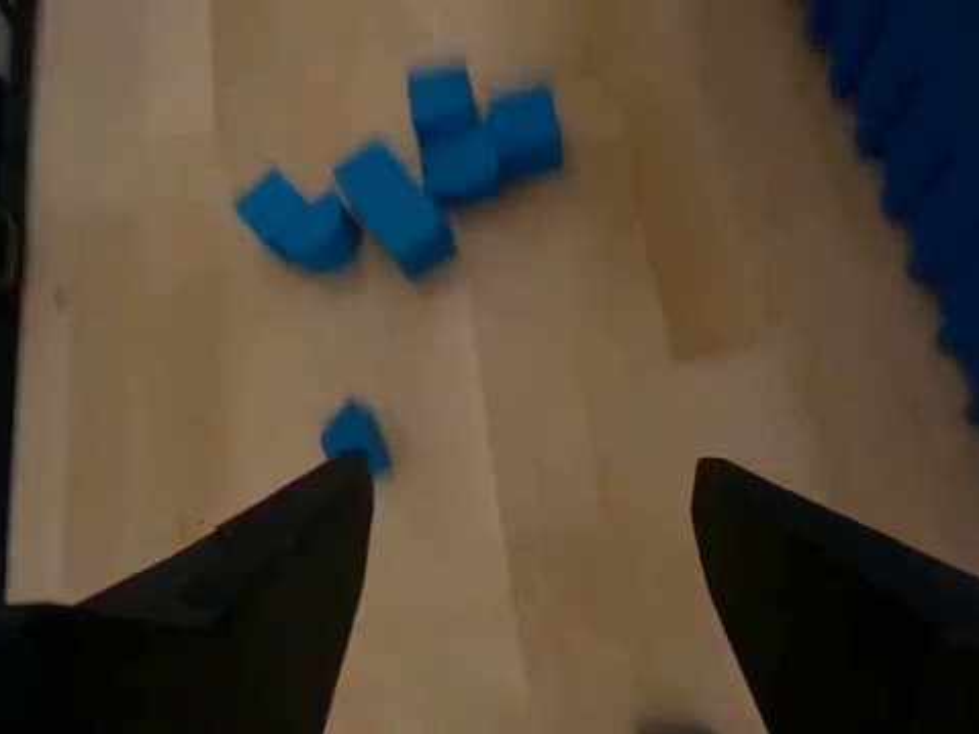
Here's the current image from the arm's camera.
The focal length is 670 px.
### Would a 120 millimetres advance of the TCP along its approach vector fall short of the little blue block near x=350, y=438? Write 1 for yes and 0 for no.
1

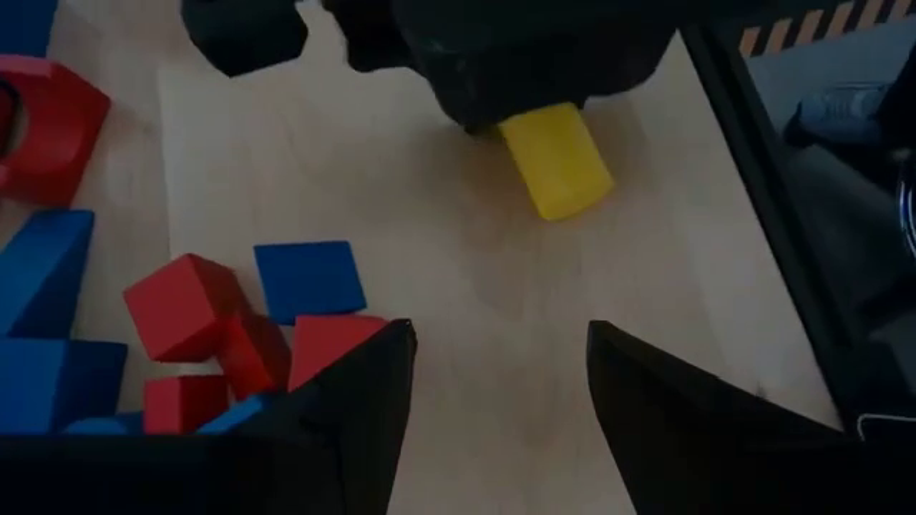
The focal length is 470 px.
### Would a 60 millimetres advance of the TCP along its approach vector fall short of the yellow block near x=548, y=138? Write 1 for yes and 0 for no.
1

